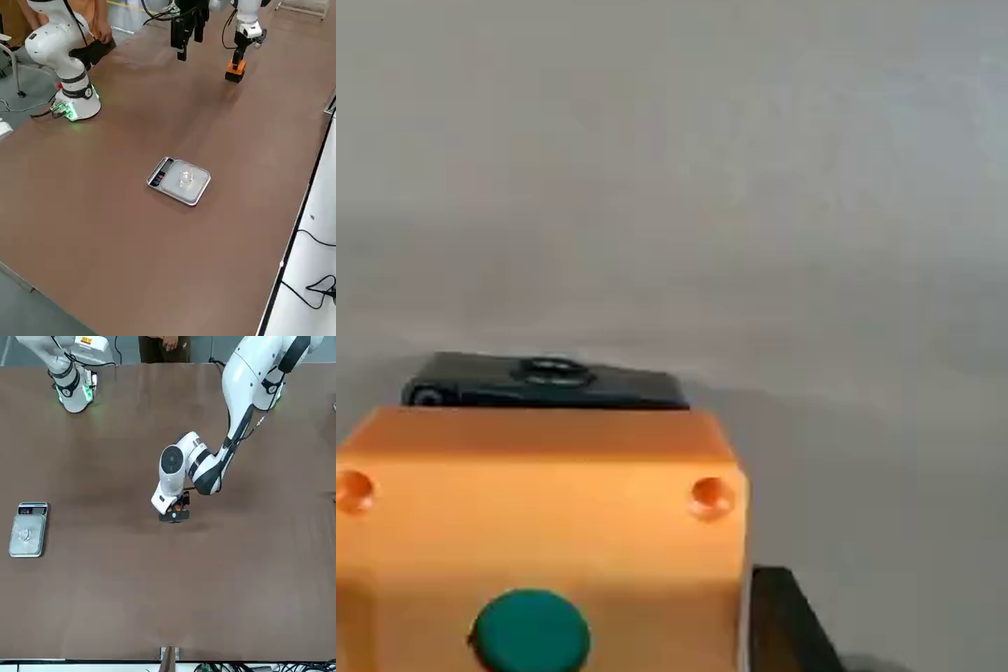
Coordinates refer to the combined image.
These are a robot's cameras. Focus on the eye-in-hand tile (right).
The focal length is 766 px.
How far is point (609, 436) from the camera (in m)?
0.149
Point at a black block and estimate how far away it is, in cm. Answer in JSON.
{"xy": [548, 381], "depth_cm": 19.0}
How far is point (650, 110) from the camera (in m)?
0.200
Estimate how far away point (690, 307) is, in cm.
20.9
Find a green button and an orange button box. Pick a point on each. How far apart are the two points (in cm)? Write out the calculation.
Green button: at (530, 636), depth ≈ 13.7 cm
Orange button box: at (533, 527), depth ≈ 13.5 cm
Difference in the image plane ≈ 2.0 cm
Depth difference = 13.7 - 13.5 = 0.2 cm
Total distance = sqrt(difference in the image plane^2 + depth difference^2) = sqrt(2.0^2 + 0.2^2) = 2.0 cm
